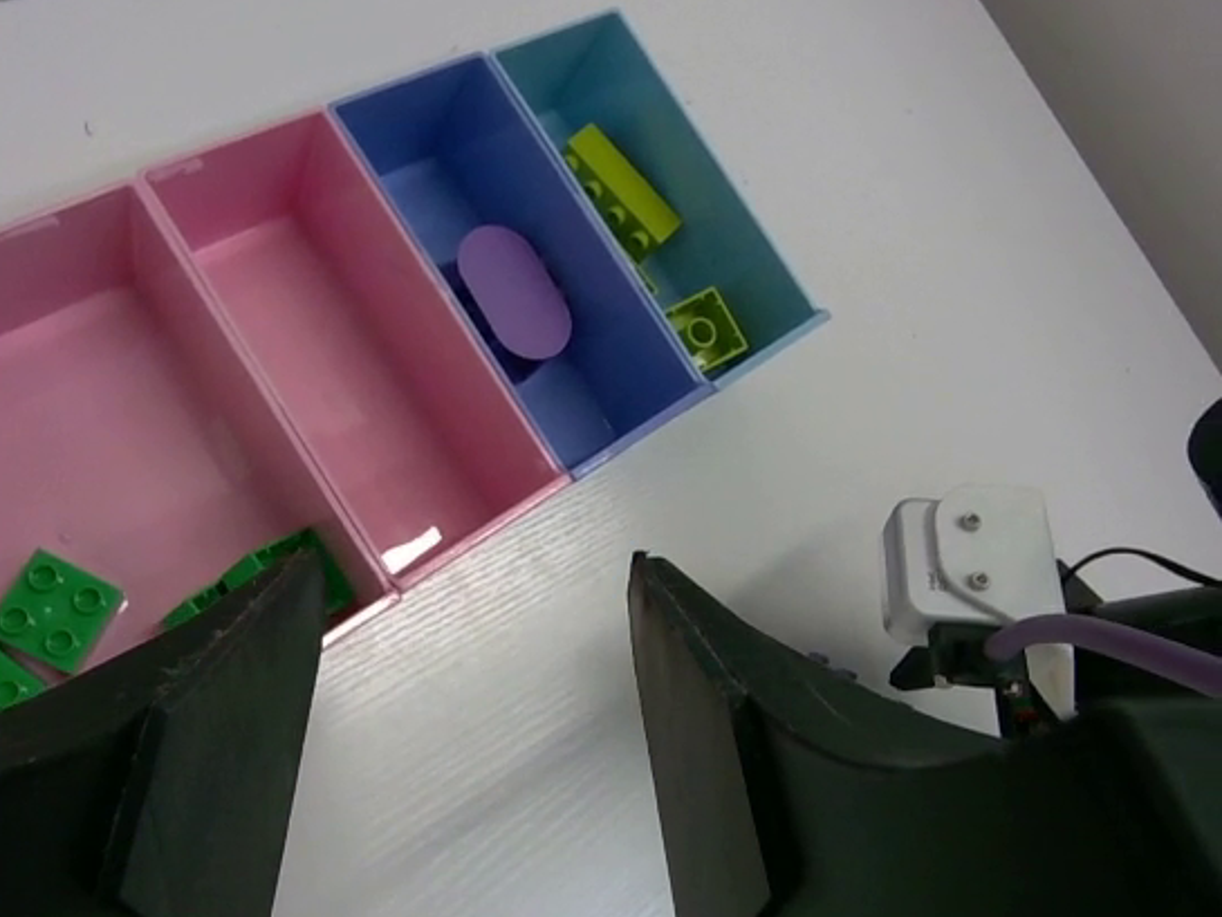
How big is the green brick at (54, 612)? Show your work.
Physical size: about 3.2 cm
Edge pixels: (9, 590), (99, 635)
Apparent size = sqrt((99 - 9)^2 + (635 - 590)^2) = 101 px
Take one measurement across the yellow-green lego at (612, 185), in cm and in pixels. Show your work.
Physical size: about 6.3 cm
Edge pixels: (572, 137), (659, 242)
Apparent size = sqrt((659 - 572)^2 + (242 - 137)^2) = 136 px
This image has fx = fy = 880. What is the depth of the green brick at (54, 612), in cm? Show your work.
Distance = focal length * physical size / apparent size = 880 * 3.2 / 101 = 27.9 cm
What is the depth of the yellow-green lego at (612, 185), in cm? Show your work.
Distance = focal length * physical size / apparent size = 880 * 6.3 / 136 = 40.8 cm
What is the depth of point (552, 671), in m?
0.37
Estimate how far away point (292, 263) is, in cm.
37.3
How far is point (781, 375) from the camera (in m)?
0.45
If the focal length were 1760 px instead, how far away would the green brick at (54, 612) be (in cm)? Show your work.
Distance = focal length * physical size / apparent size = 1760 * 3.2 / 101 = 55.8 cm
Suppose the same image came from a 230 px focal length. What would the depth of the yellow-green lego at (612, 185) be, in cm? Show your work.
Distance = focal length * physical size / apparent size = 230 * 6.3 / 136 = 10.7 cm
